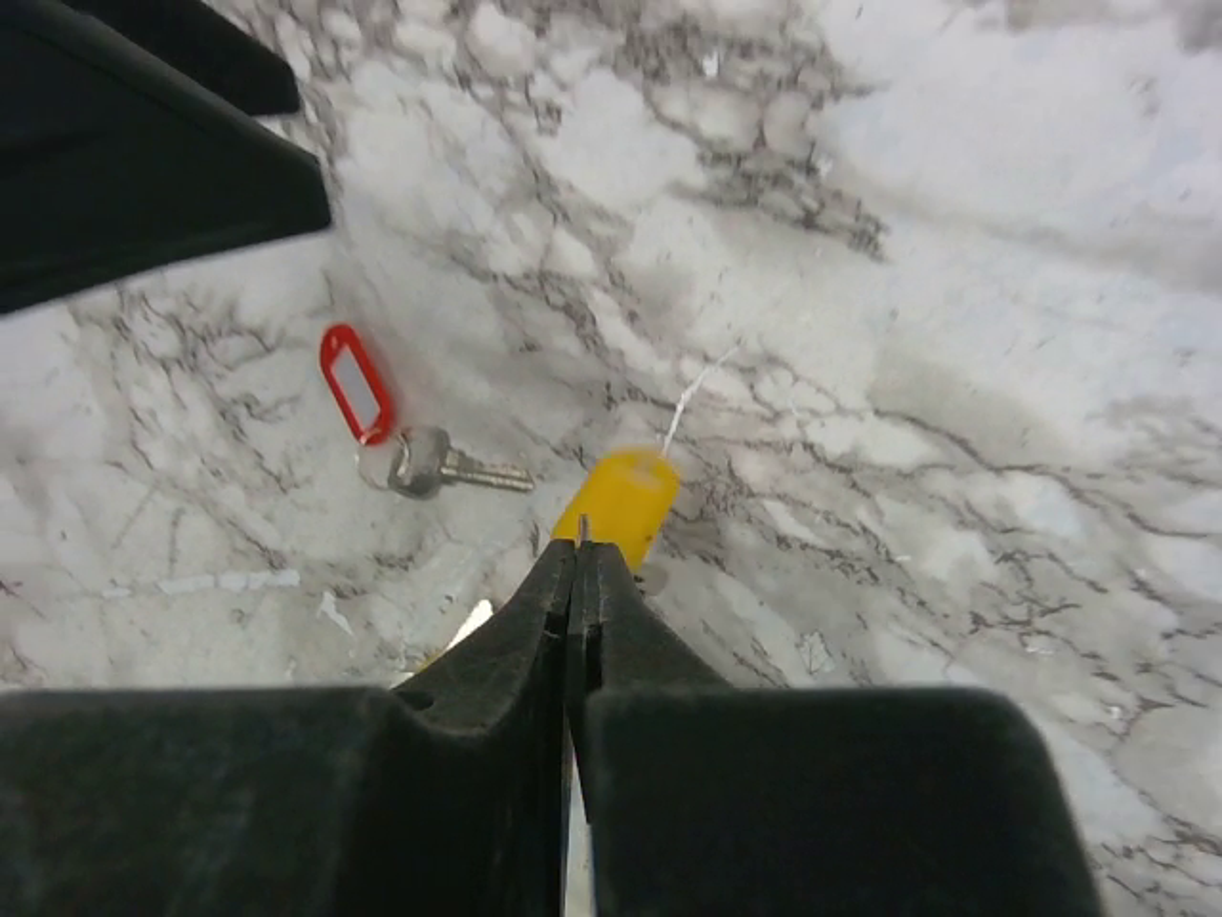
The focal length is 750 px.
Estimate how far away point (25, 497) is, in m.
0.305
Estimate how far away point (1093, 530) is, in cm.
19.3
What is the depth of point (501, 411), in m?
0.249
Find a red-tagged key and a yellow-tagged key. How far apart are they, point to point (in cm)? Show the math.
Red-tagged key: at (363, 396), depth ≈ 26.2 cm
Yellow-tagged key: at (625, 497), depth ≈ 18.3 cm
Difference across the image ≈ 9.5 cm
Depth difference = 26.2 - 18.3 = 7.9 cm
Total distance = √(difference across the image² + depth difference²) = √(9.5² + 7.9²) = 12.4 cm
